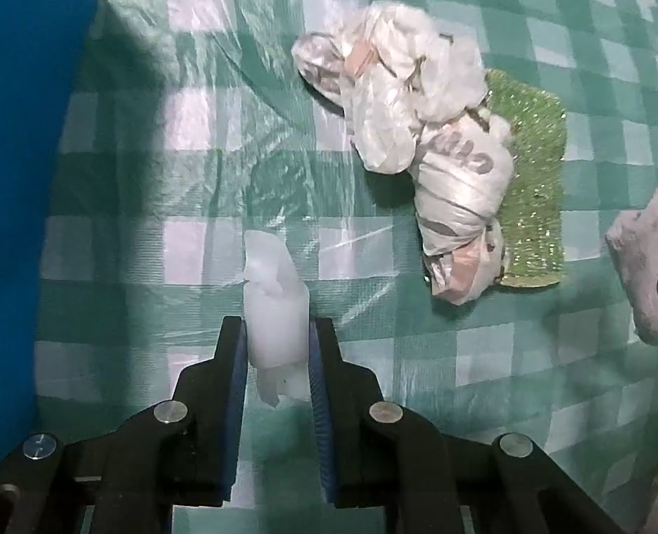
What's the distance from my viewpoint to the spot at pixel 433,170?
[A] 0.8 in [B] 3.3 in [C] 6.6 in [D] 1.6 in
[C]
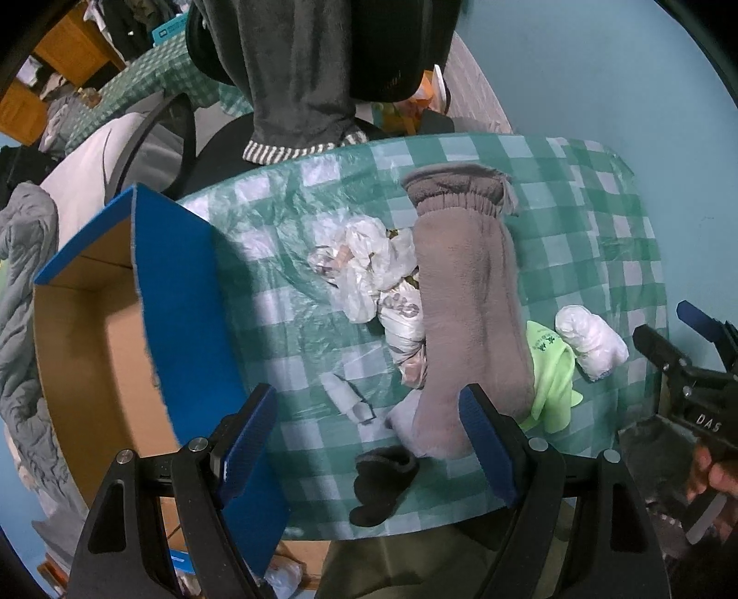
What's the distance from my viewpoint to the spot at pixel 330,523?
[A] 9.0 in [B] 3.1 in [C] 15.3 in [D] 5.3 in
[A]
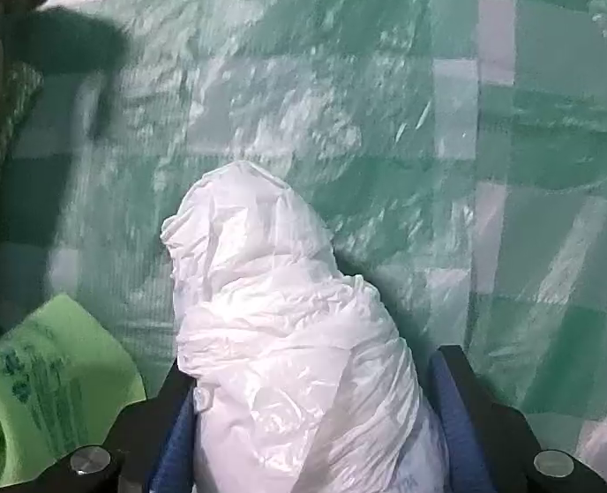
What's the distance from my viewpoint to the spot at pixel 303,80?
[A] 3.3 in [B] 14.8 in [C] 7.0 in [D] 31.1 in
[C]
